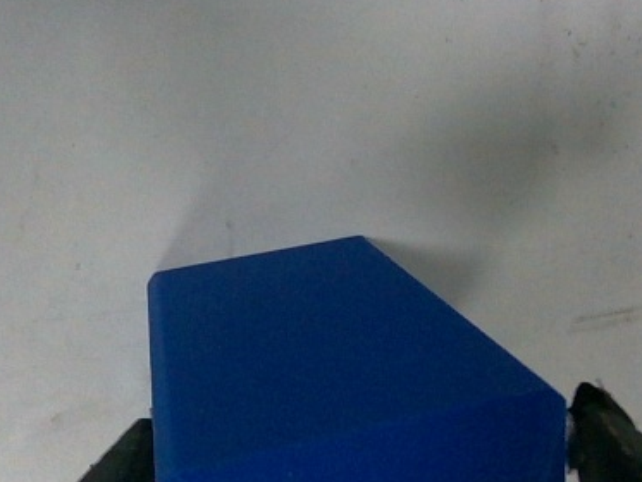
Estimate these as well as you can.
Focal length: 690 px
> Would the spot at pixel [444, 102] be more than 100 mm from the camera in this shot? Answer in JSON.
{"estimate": true}
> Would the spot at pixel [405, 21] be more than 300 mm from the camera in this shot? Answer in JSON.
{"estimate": false}
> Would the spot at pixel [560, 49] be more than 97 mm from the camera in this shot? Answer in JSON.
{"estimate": true}
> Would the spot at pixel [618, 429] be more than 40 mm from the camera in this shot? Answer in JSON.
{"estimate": true}
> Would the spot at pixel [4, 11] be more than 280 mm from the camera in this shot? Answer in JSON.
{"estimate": false}
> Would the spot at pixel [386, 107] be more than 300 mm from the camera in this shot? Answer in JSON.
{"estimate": false}
